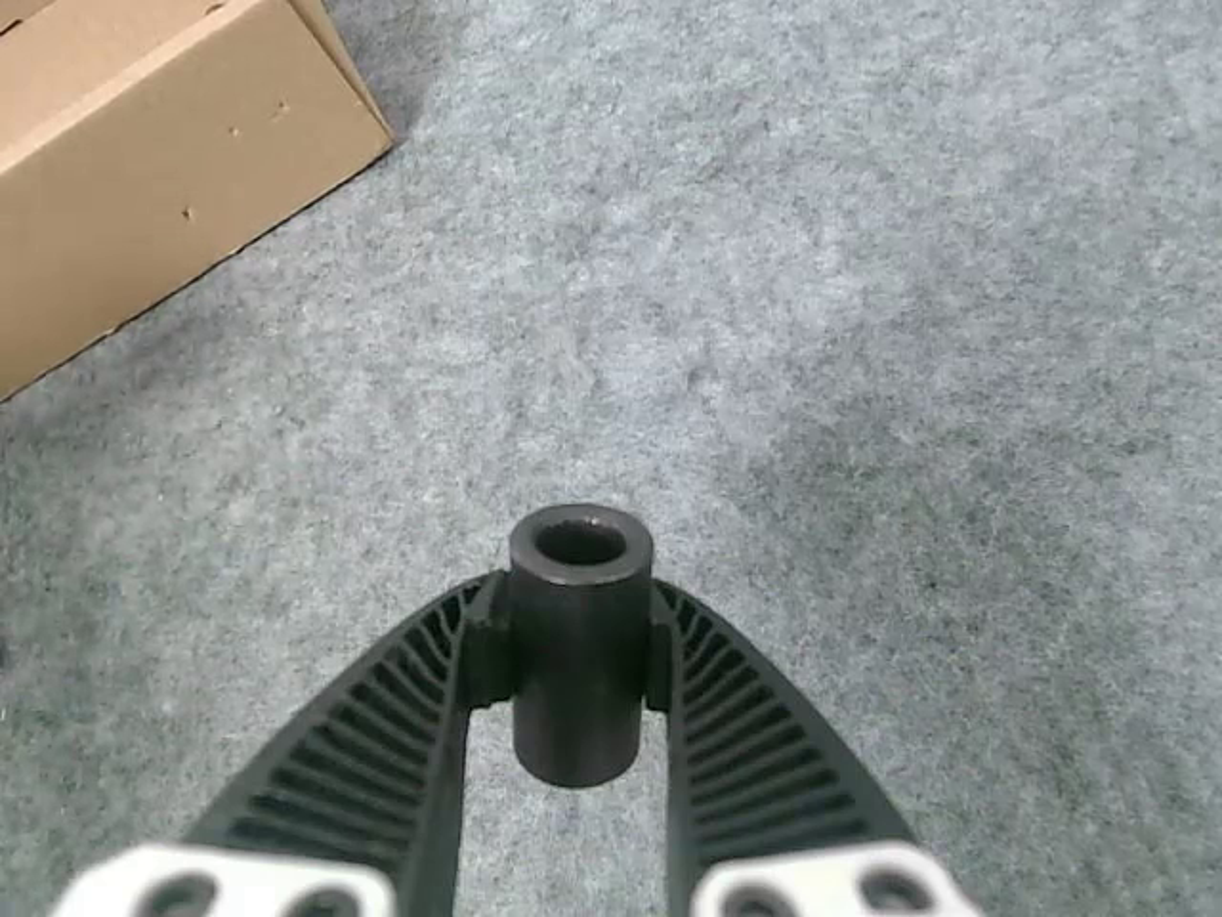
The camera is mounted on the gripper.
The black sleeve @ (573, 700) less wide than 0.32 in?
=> Nope.
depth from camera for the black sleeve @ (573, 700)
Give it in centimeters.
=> 12.1 cm.
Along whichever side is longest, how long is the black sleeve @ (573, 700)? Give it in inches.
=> 1.7 in.
